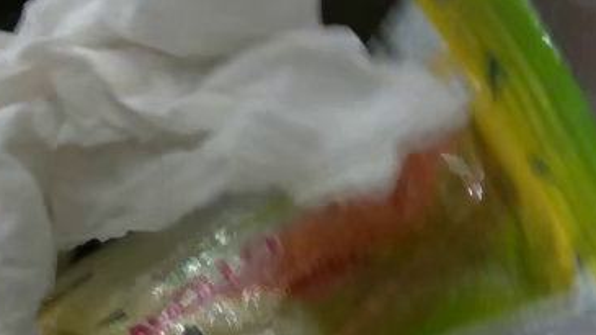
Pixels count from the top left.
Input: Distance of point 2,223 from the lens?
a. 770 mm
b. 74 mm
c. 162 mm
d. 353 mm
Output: b.
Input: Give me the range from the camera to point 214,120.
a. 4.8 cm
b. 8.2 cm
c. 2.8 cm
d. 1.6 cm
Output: b.
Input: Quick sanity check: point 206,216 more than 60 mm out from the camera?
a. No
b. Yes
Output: b.
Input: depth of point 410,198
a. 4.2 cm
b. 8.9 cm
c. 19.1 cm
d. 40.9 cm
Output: b.
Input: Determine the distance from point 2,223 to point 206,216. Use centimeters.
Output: 3.0 cm.
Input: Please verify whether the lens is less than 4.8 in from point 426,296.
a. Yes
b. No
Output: a.
